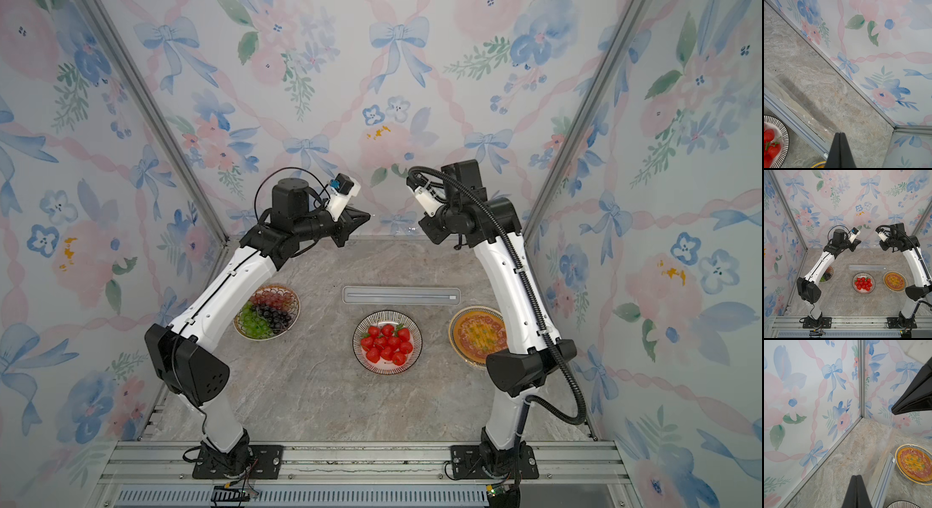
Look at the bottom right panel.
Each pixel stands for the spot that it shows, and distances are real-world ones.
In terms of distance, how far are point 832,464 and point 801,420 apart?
273mm

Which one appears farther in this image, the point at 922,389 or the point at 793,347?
the point at 793,347

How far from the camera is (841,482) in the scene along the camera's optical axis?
17.77 inches

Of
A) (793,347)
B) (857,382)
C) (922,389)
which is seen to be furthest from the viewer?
(857,382)

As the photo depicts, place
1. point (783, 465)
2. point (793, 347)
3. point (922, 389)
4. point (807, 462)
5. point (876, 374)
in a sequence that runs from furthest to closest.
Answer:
point (876, 374), point (807, 462), point (783, 465), point (793, 347), point (922, 389)

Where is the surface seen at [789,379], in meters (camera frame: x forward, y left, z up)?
(0.341, 0.196, 0.142)

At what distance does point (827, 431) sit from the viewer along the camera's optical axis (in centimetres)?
56.0

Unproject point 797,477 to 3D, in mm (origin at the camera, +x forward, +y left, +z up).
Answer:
(472, 239, -242)

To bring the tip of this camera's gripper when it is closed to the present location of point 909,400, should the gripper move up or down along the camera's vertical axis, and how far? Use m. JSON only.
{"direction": "up", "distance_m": 0.087}

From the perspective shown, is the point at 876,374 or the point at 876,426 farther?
the point at 876,426

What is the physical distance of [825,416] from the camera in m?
0.523

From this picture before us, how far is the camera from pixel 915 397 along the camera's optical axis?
0.450 ft

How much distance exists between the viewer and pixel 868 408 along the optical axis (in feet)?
2.634

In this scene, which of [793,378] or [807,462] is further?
[807,462]

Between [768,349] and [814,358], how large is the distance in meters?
0.147

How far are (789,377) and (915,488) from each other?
0.650 m

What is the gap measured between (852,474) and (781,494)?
310 mm

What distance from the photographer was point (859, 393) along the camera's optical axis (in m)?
0.745

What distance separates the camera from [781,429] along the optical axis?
1.192 feet

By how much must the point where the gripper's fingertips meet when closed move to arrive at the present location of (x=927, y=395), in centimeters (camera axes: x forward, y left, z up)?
(3.3, -10.7, 9.1)

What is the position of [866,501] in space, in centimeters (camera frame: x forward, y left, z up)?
(6.0, -1.3, -4.8)

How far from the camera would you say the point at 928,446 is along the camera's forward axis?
1.725ft

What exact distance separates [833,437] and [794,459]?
9.57 inches

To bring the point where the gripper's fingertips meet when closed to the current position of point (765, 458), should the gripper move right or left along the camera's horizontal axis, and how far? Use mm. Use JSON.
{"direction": "left", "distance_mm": 287}

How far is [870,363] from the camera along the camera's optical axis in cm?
60.7

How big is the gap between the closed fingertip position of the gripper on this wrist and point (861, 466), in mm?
435

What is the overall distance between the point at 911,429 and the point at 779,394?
2.557ft
